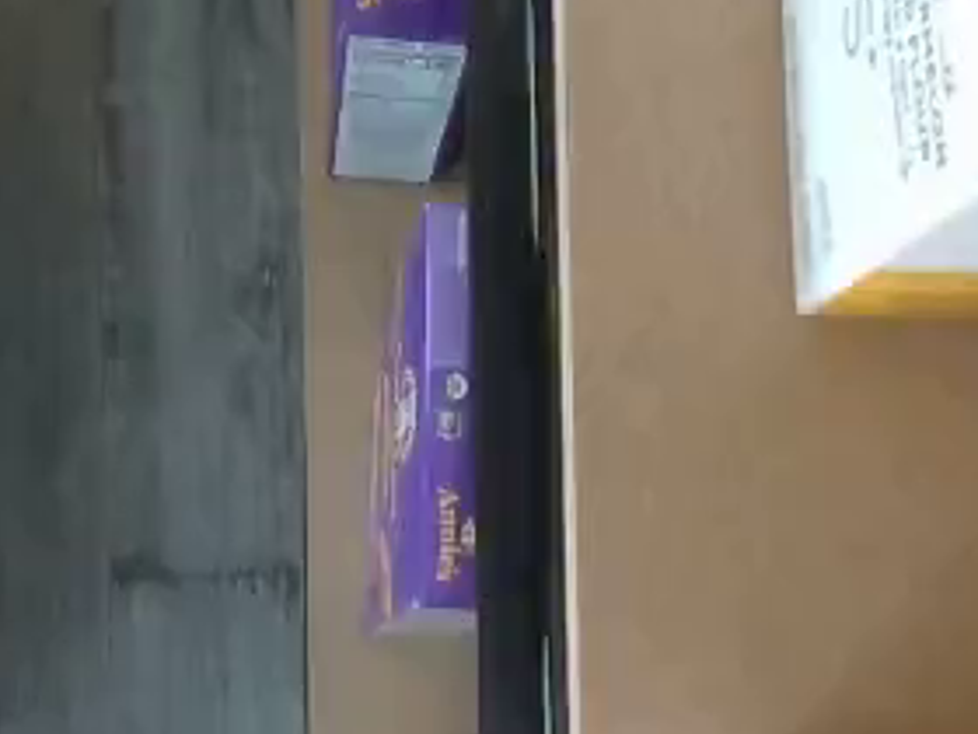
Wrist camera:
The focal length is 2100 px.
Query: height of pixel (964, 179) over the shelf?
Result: about 6.3 cm
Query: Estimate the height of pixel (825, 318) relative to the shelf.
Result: about 0.0 cm
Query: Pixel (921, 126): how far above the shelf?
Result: about 5.3 cm
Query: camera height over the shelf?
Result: about 25.4 cm
